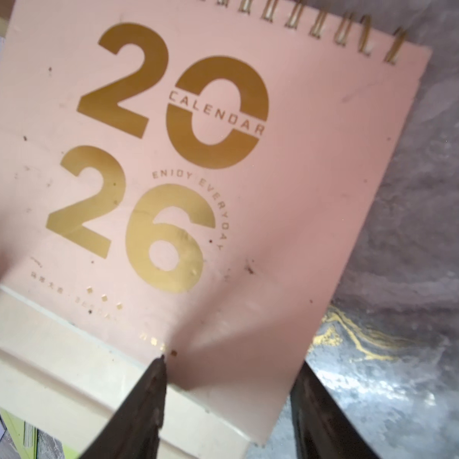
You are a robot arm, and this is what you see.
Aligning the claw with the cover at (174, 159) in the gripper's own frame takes 0.018 metres left and 0.067 metres up.
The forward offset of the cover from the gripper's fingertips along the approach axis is 0.028 metres.
